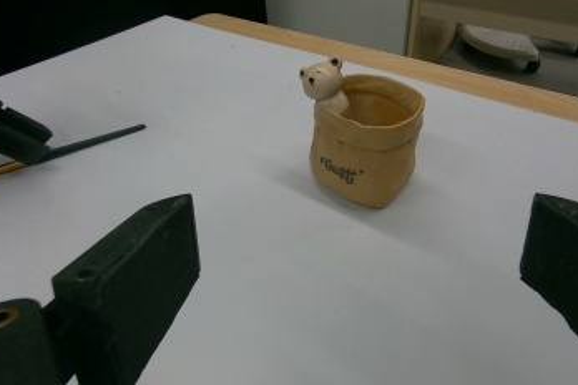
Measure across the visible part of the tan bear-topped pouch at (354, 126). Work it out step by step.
True span ≈ 9.4 cm
Edge pixels: (331, 189), (373, 76)
Span in pixels = √((373 - 331)² + (189 - 76)²) = 121 px
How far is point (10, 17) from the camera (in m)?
0.918
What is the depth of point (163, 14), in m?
1.246
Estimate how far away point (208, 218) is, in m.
0.280
